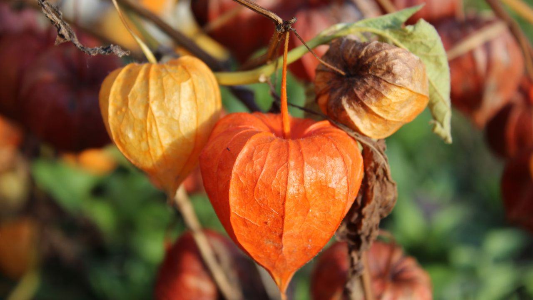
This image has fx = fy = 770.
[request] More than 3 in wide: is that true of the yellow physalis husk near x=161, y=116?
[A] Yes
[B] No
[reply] B
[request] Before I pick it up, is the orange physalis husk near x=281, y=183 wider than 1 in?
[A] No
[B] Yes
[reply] B
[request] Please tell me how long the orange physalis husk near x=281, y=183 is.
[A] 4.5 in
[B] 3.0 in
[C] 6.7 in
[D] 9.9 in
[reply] B
